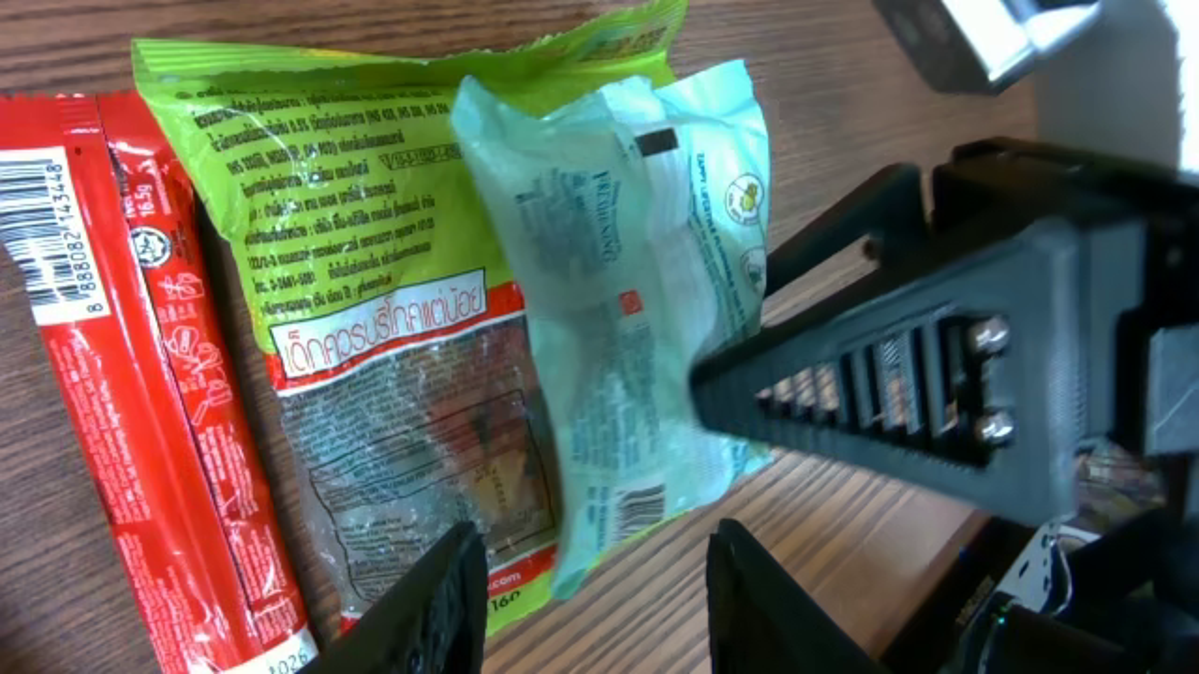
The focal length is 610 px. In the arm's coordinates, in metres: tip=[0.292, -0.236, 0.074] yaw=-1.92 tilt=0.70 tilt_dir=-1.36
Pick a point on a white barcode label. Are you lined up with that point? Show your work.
White barcode label: at (44, 234)
Going straight down, the gripper lands at: (432, 446)
Offset right in the image ≈ -0.072 m
Offset up in the image ≈ 0.051 m
Image right, in the arm's axes = (cos(yaw), sin(yaw)) = (cos(-1.92), sin(-1.92)) = (-0.342, -0.940)
Image up, in the arm's axes = (-sin(yaw), cos(yaw)) = (0.940, -0.342)
Move = offset right × image right + offset up × image up = -0.072 × (-0.342, -0.940) + 0.051 × (0.940, -0.342) = (0.073, 0.050) m
Goal = tip + move = (0.292, -0.236) + (0.073, 0.050) = (0.365, -0.186) m
Distance to move = √(0.073² + 0.050²) = 0.088 m
Lined up (within 0.02 m)? 0.088 ≥ 0.02, so no
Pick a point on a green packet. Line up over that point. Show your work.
Green packet: at (310, 131)
Going straight down, the gripper lands at: (432, 446)
Offset right in the image ≈ -0.028 m
Offset up in the image ≈ 0.072 m
Image right, in the arm's axes = (cos(yaw), sin(yaw)) = (cos(-1.92), sin(-1.92)) = (-0.342, -0.940)
Image up, in the arm's axes = (-sin(yaw), cos(yaw)) = (0.940, -0.342)
Move = offset right × image right + offset up × image up = -0.028 × (-0.342, -0.940) + 0.072 × (0.940, -0.342) = (0.077, 0.002) m
Goal = tip + move = (0.292, -0.236) + (0.077, 0.002) = (0.369, -0.234) m
Distance to move = √(0.077² + 0.002²) = 0.077 m
Lined up before the move (within 0.02 m)? 0.077 ≥ 0.02, so no
